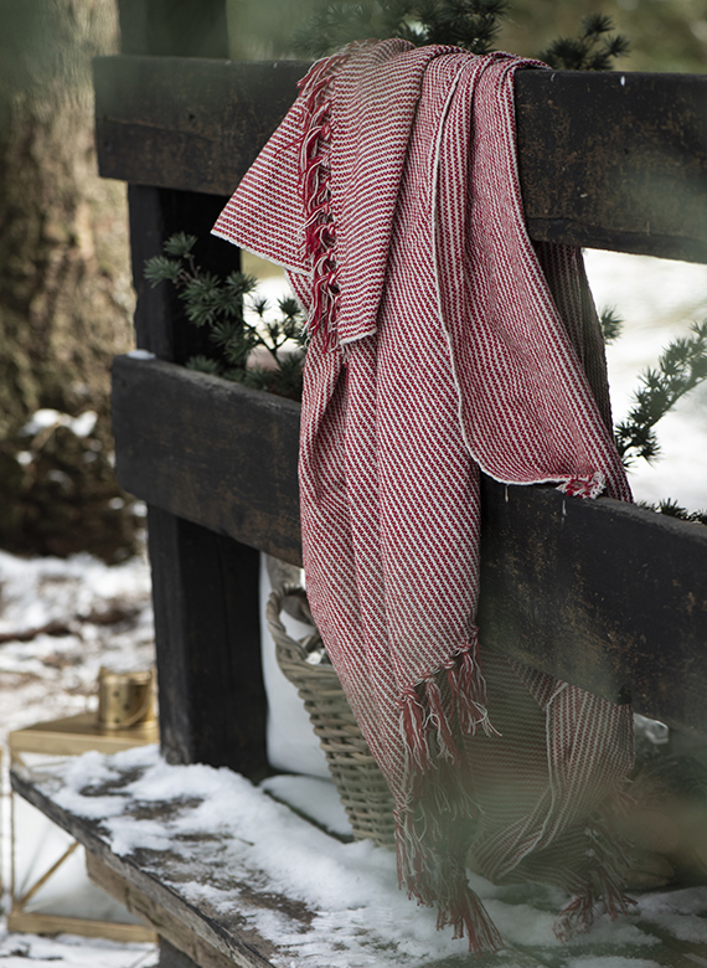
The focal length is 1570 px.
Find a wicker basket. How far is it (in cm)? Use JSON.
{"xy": [335, 730], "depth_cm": 155.6}
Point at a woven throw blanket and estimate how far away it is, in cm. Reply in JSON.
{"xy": [418, 451], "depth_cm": 130.5}
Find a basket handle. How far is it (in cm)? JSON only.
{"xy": [277, 621], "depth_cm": 161.6}
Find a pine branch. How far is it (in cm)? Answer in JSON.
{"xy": [232, 322], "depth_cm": 170.8}
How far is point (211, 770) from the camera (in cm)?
176.7
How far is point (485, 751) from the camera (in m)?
1.40
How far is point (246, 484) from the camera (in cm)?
156.2
